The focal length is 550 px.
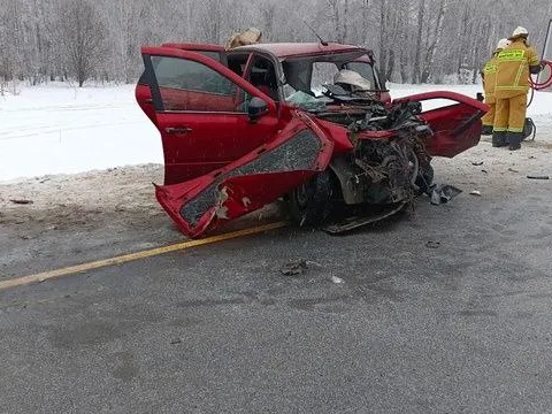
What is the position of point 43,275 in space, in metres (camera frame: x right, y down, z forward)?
(-1.75, 0.52, 4.21)

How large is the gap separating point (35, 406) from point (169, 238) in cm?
251

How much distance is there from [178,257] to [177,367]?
170 cm

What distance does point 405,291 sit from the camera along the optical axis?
3.84 metres

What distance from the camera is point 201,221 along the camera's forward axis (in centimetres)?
493

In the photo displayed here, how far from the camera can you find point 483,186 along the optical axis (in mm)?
7038

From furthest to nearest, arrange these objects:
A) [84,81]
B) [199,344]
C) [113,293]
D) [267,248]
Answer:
1. [84,81]
2. [267,248]
3. [113,293]
4. [199,344]

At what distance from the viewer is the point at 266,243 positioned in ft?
16.0

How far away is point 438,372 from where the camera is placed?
9.33ft

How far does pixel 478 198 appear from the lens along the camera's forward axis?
6.45 meters

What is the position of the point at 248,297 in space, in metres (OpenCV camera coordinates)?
(-0.18, 0.62, 3.78)

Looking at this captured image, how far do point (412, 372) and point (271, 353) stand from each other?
2.49 feet

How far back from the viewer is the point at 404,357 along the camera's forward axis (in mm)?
3000

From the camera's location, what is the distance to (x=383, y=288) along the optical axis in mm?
3901

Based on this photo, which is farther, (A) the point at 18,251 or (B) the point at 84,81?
(B) the point at 84,81

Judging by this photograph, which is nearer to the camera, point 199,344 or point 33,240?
point 199,344

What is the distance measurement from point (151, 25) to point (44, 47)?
224 inches

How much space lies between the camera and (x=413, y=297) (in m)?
3.74

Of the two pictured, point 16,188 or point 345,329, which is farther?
point 16,188

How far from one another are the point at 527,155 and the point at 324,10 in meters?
25.2

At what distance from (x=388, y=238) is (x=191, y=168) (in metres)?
2.04

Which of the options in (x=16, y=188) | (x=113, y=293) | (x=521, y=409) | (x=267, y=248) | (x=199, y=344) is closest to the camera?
(x=521, y=409)

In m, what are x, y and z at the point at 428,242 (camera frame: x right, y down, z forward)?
(1.35, 0.31, 4.87)
